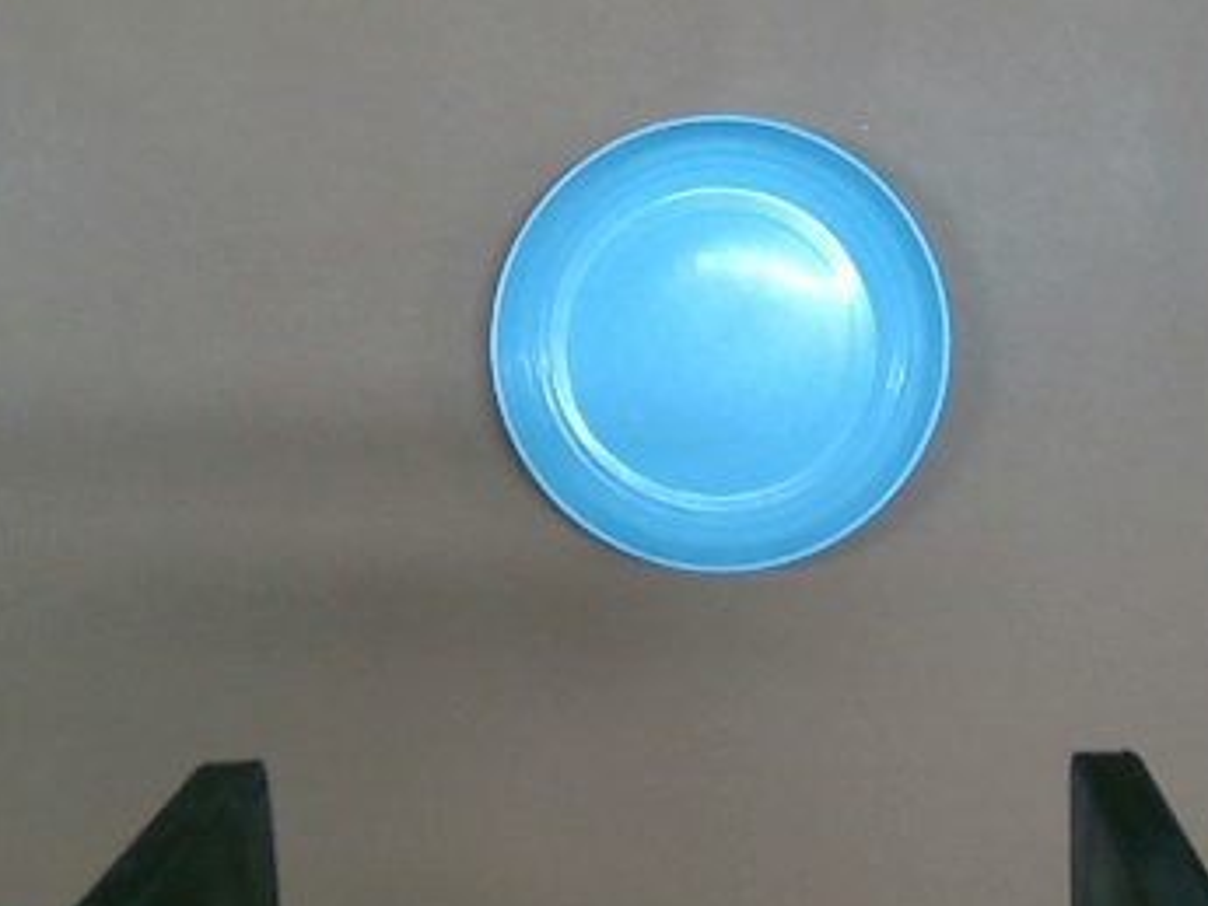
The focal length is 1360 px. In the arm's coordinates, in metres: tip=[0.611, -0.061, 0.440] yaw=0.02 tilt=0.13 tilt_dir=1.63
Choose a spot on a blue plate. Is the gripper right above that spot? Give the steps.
Blue plate: pixel (726, 341)
Where the gripper would land: (736, 430)
Offset right in the picture ≈ -0.004 m
Offset up in the picture ≈ 0.039 m
Picture right, in the arm's axes = (cos(yaw), sin(yaw)) = (cos(0.02), sin(0.02)) = (1.000, 0.020)
Picture up, in the arm's axes = (-sin(yaw), cos(yaw)) = (-0.020, 1.000)
Move = offset right × picture right + offset up × picture up = -0.004 × (1.000, 0.020) + 0.039 × (-0.020, 1.000) = (-0.005, 0.039) m
Goal = tip + move = (0.611, -0.061) + (-0.005, 0.039) = (0.606, -0.022) m
Length of the move = √((-0.005)² + 0.039²) = 0.039 m
Lined up (within 0.02 m)? 0.039 ≥ 0.02, so no
